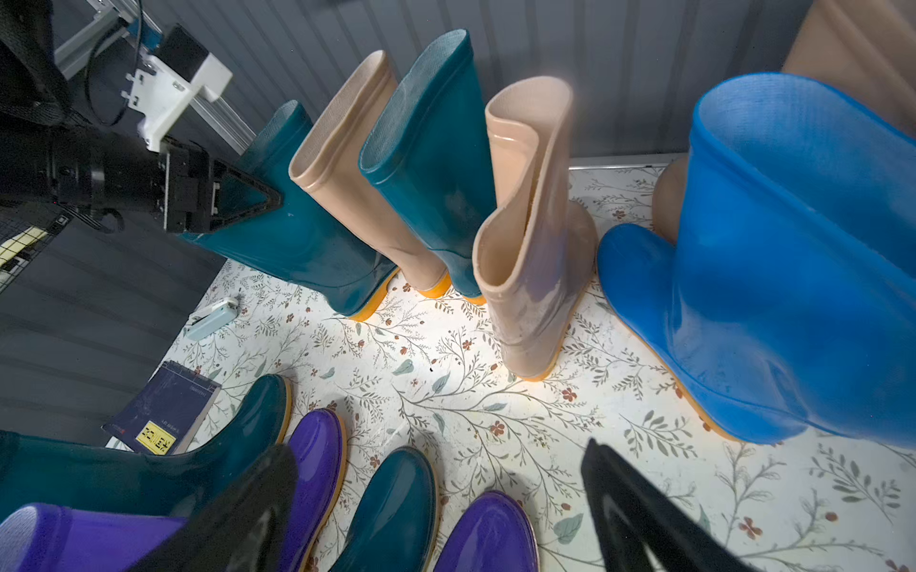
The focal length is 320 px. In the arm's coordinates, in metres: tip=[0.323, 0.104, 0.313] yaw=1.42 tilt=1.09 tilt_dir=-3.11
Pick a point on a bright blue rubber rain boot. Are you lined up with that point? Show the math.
Bright blue rubber rain boot: at (774, 312)
Where the gripper would land if lowered straight down: (541, 501)
Error right in the image ≈ 0.149 m
Error up in the image ≈ 0.070 m
Image right, in the arm's axes = (cos(yaw), sin(yaw)) = (cos(1.42), sin(1.42)) = (0.150, 0.989)
Image up, in the arm's axes = (-sin(yaw), cos(yaw)) = (-0.989, 0.150)
Move = error right * image right + error up * image up = 0.149 * (0.150, 0.989) + 0.070 * (-0.989, 0.150) = (-0.047, 0.158) m
New position = tip + move = (0.323, 0.104) + (-0.047, 0.158) = (0.276, 0.262) m
Length of the move = sqrt((-0.047)^2 + 0.158^2) = 0.165 m
Lined up (within 0.02 m)? 0.165 >= 0.02, so no
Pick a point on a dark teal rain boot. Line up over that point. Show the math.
Dark teal rain boot: at (424, 158)
Where the gripper would land if lowered straight down: (541, 501)
Error right in the image ≈ -0.038 m
Error up in the image ≈ 0.226 m
Image right, in the arm's axes = (cos(yaw), sin(yaw)) = (cos(1.42), sin(1.42)) = (0.150, 0.989)
Image up, in the arm's axes = (-sin(yaw), cos(yaw)) = (-0.989, 0.150)
Move = error right * image right + error up * image up = -0.038 * (0.150, 0.989) + 0.226 * (-0.989, 0.150) = (-0.229, -0.004) m
New position = tip + move = (0.323, 0.104) + (-0.229, -0.004) = (0.094, 0.100) m
Length of the move = sqrt((-0.229)^2 + (-0.004)^2) = 0.229 m
Lined up before the move (within 0.02 m)? 0.229 >= 0.02, so no
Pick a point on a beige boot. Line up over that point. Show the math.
Beige boot: at (536, 241)
Where the gripper would land if lowered straight down: (541, 501)
Error right in the image ≈ 0.038 m
Error up in the image ≈ 0.103 m
Image right, in the arm's axes = (cos(yaw), sin(yaw)) = (cos(1.42), sin(1.42)) = (0.150, 0.989)
Image up, in the arm's axes = (-sin(yaw), cos(yaw)) = (-0.989, 0.150)
Move = error right * image right + error up * image up = 0.038 * (0.150, 0.989) + 0.103 * (-0.989, 0.150) = (-0.096, 0.053) m
New position = tip + move = (0.323, 0.104) + (-0.096, 0.053) = (0.227, 0.157) m
Length of the move = sqrt((-0.096)^2 + 0.053^2) = 0.110 m
Lined up before the move (within 0.02 m)? 0.110 >= 0.02, so no
